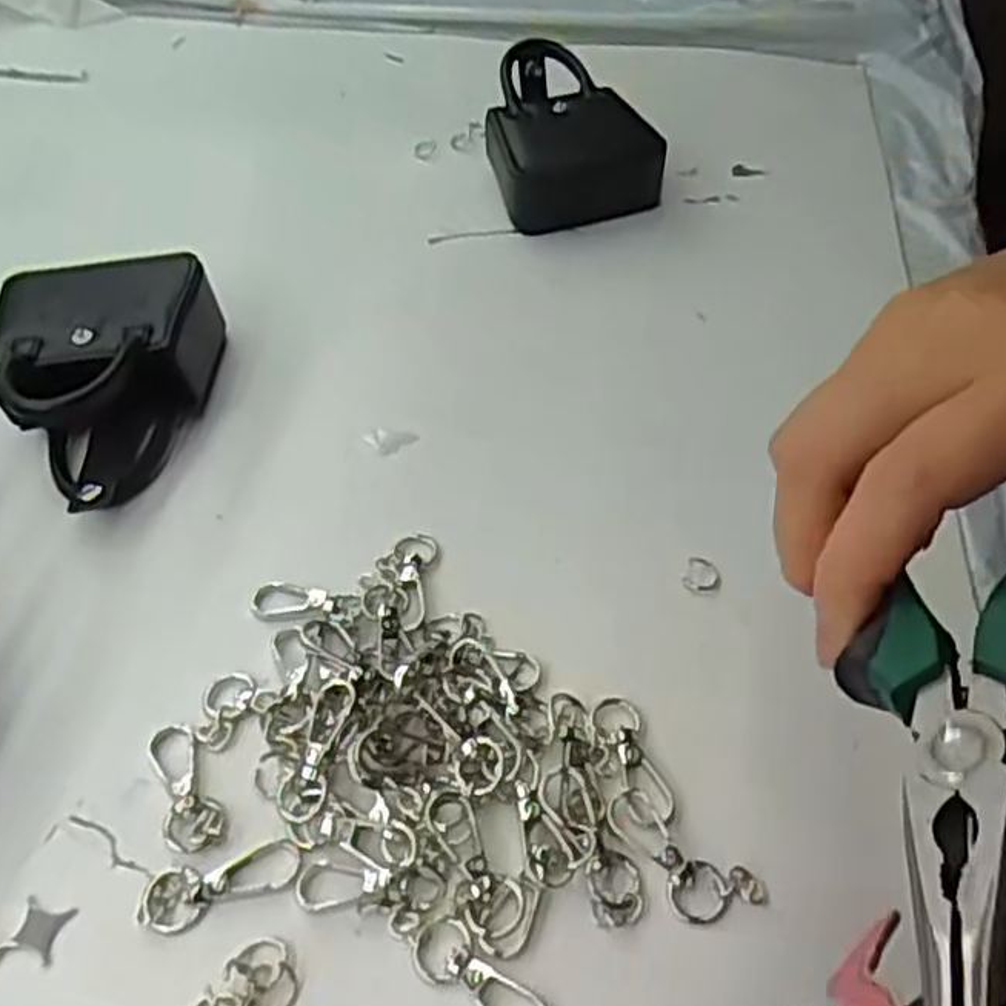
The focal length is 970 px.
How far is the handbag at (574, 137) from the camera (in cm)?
48.0
